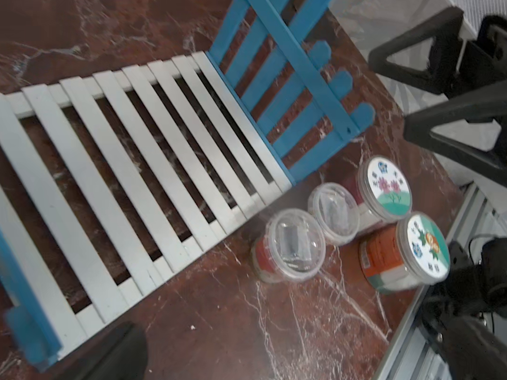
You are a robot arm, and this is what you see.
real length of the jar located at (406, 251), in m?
Maybe 0.114 metres.

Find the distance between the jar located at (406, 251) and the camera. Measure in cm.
It's roughly 38.7 centimetres from the lens.

